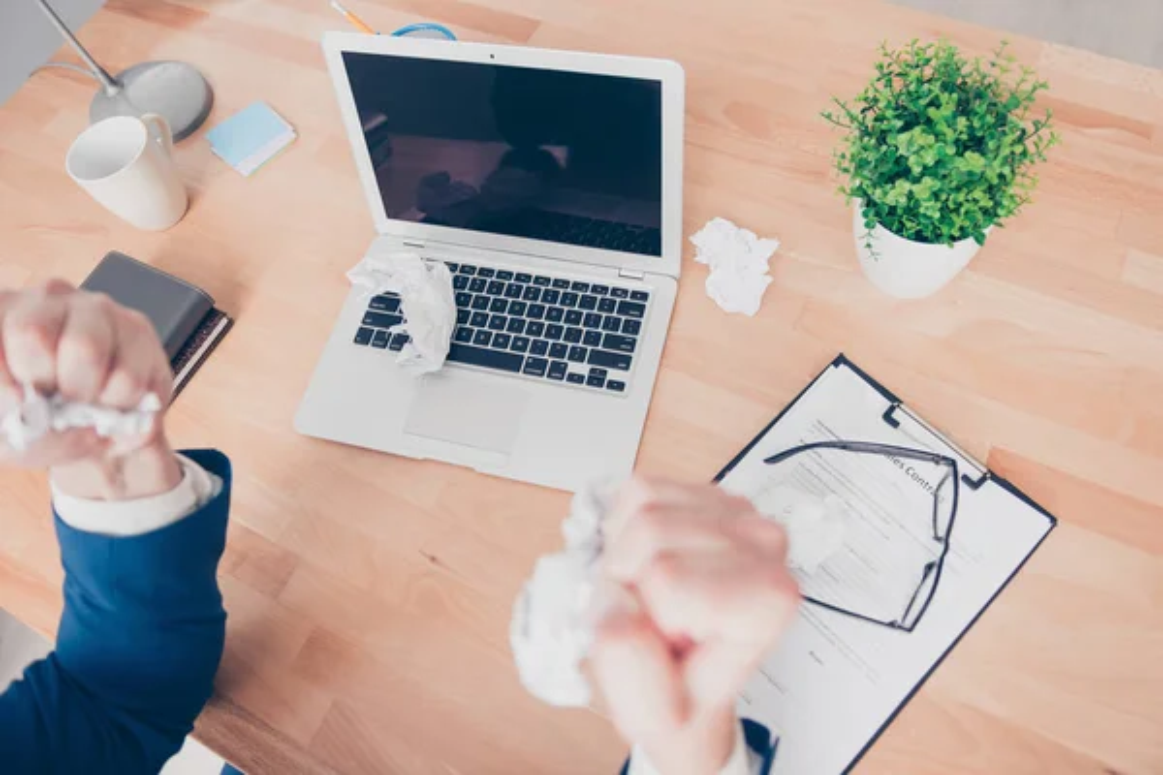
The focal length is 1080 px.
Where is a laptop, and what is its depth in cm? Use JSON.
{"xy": [512, 254], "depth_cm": 102.6}
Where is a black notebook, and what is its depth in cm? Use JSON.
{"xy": [165, 310], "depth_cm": 102.0}
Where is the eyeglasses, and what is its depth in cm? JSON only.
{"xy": [873, 526], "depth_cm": 89.9}
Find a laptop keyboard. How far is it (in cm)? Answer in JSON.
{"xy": [530, 326], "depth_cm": 99.2}
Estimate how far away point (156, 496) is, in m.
0.850
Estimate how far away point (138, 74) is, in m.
1.194
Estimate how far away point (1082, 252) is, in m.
0.993
